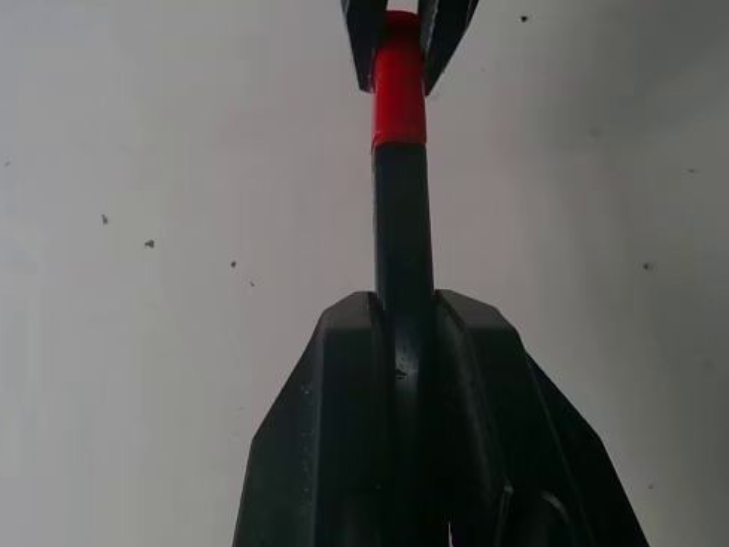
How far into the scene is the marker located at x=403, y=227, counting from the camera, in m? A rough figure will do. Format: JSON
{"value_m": 0.09}
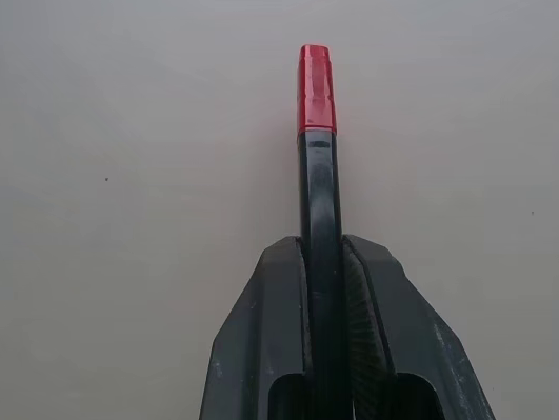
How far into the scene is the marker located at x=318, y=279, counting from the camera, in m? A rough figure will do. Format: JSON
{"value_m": 0.09}
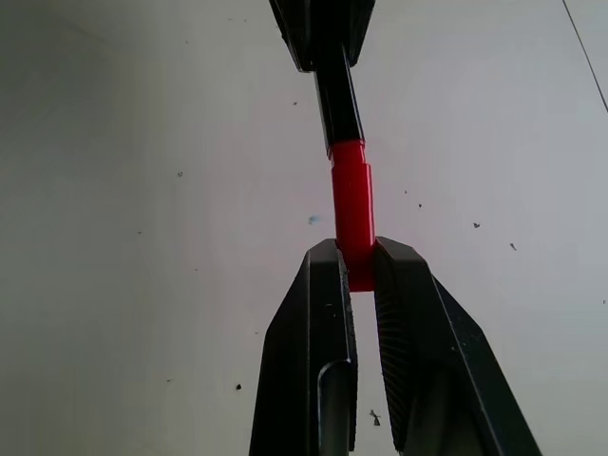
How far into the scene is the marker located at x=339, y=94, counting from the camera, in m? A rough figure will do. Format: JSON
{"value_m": 0.10}
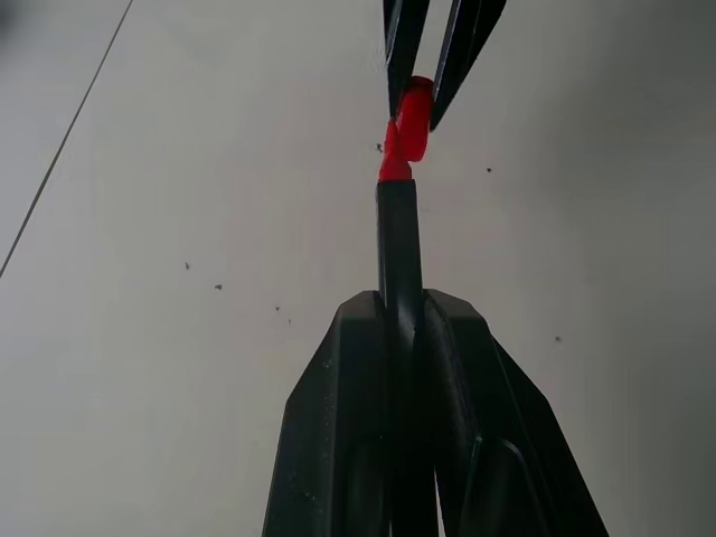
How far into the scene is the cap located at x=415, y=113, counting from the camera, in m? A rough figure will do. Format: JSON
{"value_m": 0.12}
